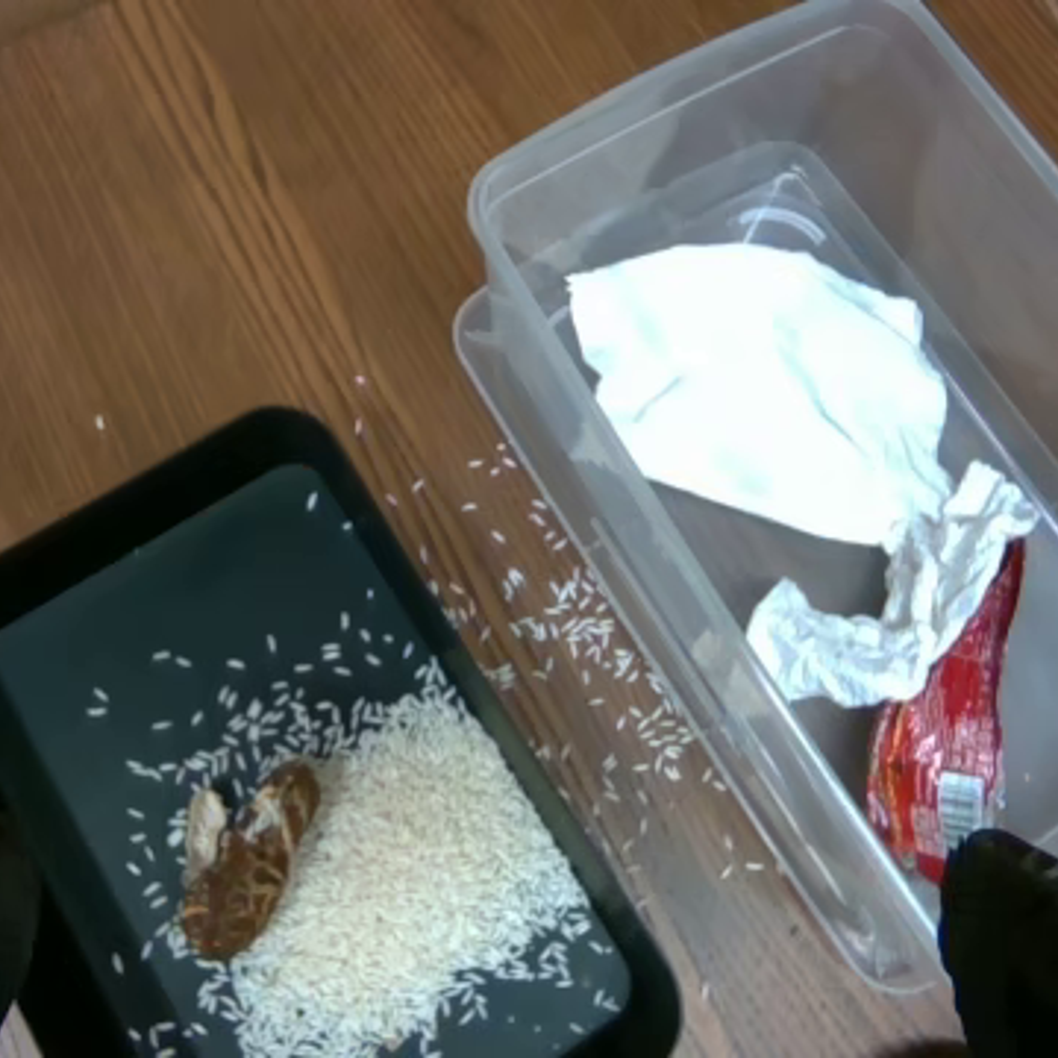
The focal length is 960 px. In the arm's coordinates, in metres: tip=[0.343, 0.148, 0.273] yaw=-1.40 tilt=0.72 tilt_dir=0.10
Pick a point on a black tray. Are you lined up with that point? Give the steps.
Black tray: at (54, 706)
Going straight down, the gripper lands at: (445, 809)
Gap right in the picture ≈ -0.153 m
Gap up in the picture ≈ 0.037 m
Picture right, in the arm's axes = (cos(yaw), sin(yaw)) = (cos(-1.40), sin(-1.40)) = (0.170, -0.985)
Picture up, in the arm's axes = (-sin(yaw), cos(yaw)) = (0.985, 0.170)
Move = gap right × picture right + gap up × picture up = -0.153 × (0.170, -0.985) + 0.037 × (0.985, 0.170) = (0.010, 0.157) m
Goal = tip + move = (0.343, 0.148) + (0.010, 0.157) = (0.353, 0.305) m
Distance to move = √(0.010² + 0.157²) = 0.157 m
Lined up (within 0.02 m)? 0.157 ≥ 0.02, so no
